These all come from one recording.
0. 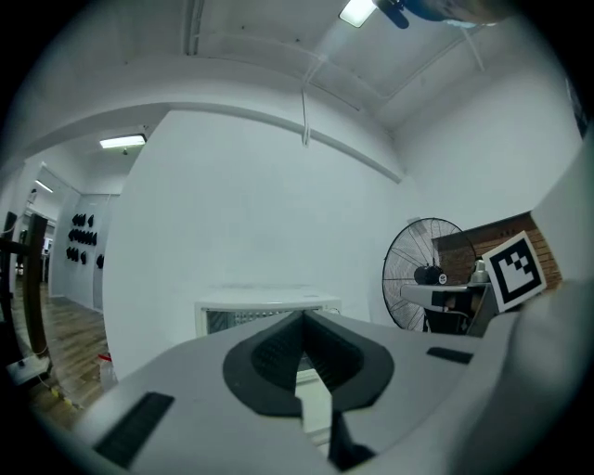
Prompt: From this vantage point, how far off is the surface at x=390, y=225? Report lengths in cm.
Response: 111.4

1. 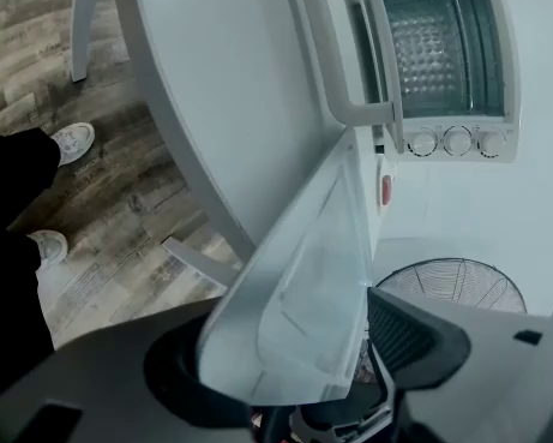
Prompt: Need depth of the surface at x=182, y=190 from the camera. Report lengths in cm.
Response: 75.6

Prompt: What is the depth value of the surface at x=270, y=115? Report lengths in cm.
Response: 9.3

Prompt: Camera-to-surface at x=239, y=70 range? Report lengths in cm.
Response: 7.2

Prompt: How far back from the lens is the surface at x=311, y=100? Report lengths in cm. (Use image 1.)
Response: 11.9

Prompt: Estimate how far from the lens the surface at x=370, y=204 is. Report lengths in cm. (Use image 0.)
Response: 105.5

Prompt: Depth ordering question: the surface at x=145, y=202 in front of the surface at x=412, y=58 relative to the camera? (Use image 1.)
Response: no

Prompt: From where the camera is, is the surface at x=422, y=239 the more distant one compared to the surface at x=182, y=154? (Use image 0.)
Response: yes

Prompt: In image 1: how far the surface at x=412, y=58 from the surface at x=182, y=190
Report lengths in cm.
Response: 92.9

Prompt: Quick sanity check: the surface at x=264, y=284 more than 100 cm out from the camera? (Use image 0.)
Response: no

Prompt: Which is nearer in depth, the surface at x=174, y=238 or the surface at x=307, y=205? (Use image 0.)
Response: surface at x=174, y=238

